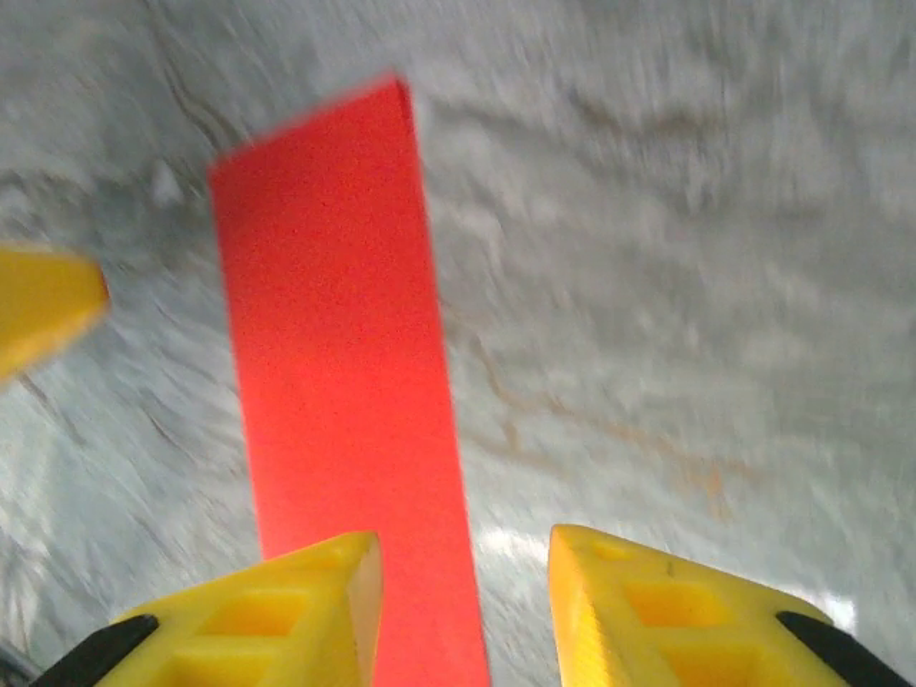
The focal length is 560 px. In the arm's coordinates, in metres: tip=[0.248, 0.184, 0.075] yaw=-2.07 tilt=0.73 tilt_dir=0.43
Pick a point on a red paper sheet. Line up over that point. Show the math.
Red paper sheet: at (322, 232)
Spot straight below the gripper: (601, 476)
Gap right in the picture ≈ -0.096 m
Gap up in the picture ≈ 0.071 m
Picture right, in the arm's axes = (cos(yaw), sin(yaw)) = (cos(-2.07), sin(-2.07)) = (-0.479, -0.878)
Picture up, in the arm's axes = (-sin(yaw), cos(yaw)) = (0.878, -0.479)
Move = gap right · picture right + gap up · picture up = -0.096 · (-0.479, -0.878) + 0.071 · (0.878, -0.479) = (0.108, 0.050) m
Target = tip + move = (0.248, 0.184) + (0.108, 0.050) = (0.356, 0.234) m
Distance to move = √(0.108² + 0.050²) = 0.119 m
Lined up before the move (within 0.02 m)? 0.119 ≥ 0.02, so no
